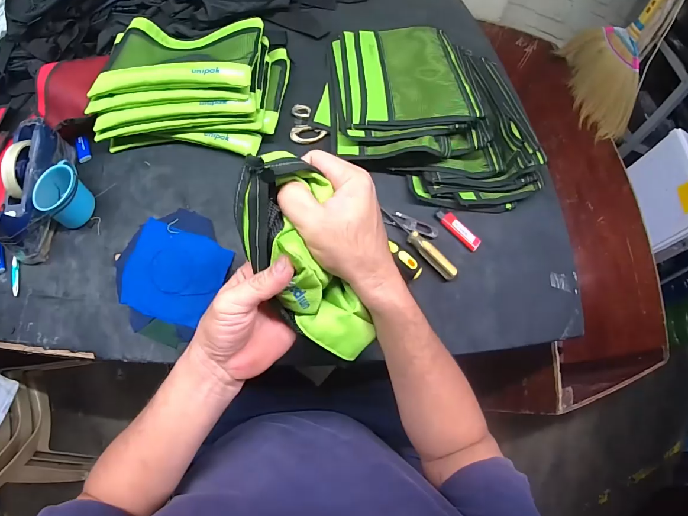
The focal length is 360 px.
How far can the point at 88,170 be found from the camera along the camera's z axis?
480mm

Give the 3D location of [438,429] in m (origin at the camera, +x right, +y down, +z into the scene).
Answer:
(0.109, 0.178, 0.348)

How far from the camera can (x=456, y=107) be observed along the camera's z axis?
0.507 m

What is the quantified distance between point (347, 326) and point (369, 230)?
0.290 feet

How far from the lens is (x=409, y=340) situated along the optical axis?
0.324 m

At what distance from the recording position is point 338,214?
28.3 centimetres

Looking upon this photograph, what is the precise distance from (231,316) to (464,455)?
0.286m

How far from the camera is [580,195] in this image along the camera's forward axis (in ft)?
3.950

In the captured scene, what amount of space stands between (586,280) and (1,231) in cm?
173.9

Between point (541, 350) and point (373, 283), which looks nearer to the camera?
point (373, 283)

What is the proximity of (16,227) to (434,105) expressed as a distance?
641 millimetres

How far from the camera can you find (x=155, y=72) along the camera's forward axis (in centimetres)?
42.0

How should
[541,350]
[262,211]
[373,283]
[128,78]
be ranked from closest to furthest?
[262,211]
[373,283]
[128,78]
[541,350]

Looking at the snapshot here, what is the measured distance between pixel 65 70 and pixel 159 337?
0.593 meters

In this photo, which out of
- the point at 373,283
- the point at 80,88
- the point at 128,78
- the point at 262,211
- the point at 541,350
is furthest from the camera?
the point at 541,350

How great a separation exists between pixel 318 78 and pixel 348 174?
38.7 centimetres

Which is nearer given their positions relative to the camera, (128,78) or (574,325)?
(128,78)

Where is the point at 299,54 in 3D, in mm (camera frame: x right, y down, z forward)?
(-65, -387, 608)

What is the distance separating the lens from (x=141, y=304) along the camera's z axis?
1.371 feet

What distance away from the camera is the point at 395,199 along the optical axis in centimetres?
54.5

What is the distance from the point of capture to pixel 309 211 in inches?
10.83

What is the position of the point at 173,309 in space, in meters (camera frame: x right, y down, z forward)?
(-0.215, 0.067, 0.421)
